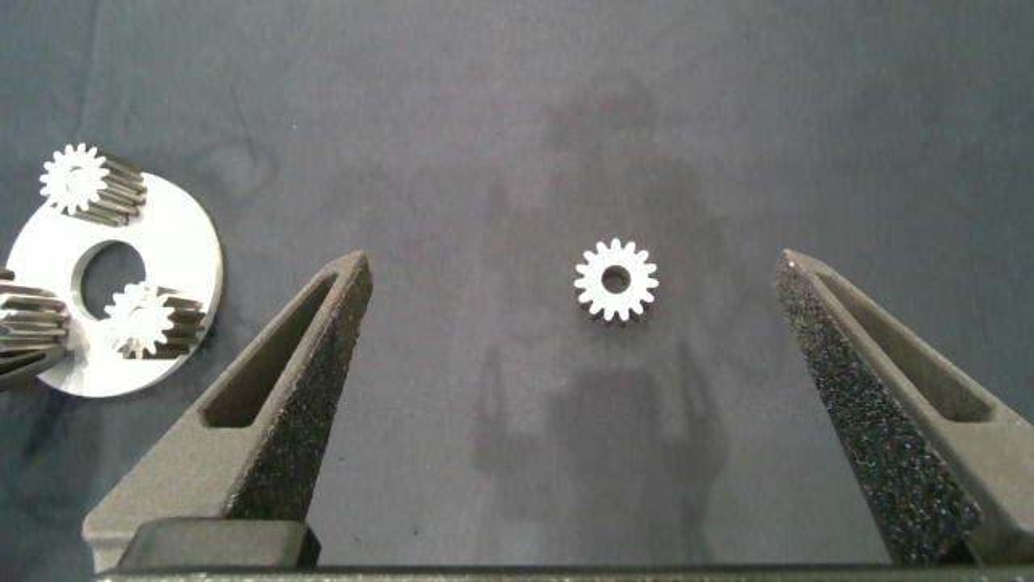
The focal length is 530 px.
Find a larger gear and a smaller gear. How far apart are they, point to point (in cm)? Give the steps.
Larger gear: pixel (616, 261), depth ~ 27.2 cm
Smaller gear: pixel (155, 316), depth ~ 28.4 cm
Offset across the image ~ 25.0 cm
Depth offset = 28.4 - 27.2 = 1.2 cm
Distance = sqrt(offset across the image**2 + depth offset**2) = sqrt(25.0**2 + 1.2**2) = 25.0 cm
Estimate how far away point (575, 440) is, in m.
0.283
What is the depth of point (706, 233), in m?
0.292
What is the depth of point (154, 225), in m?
0.318
